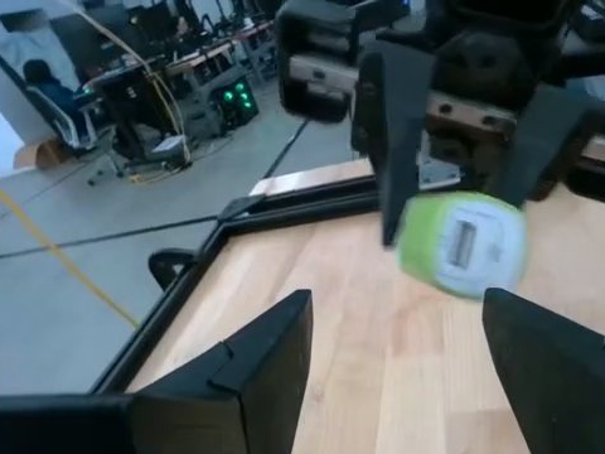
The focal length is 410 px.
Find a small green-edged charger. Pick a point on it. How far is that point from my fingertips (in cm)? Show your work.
Where the fingertips would meet: pixel (396, 302), depth ≈ 11.0 cm
Small green-edged charger: pixel (463, 228), depth ≈ 11.3 cm
Forward = object depth - fingertip depth = 11.3 - 11.0 = 0.3 cm
Right of the fingertips ≈ 1.9 cm
Down from the fingertips ≈ -2.0 cm
Straight-line distance = √(forward² + right² + down²) = √(0.3² + 1.9² + (-2.0)²) = 2.8 cm
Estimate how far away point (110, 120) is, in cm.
410.7
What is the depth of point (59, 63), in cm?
426.3
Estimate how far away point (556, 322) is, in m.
0.082
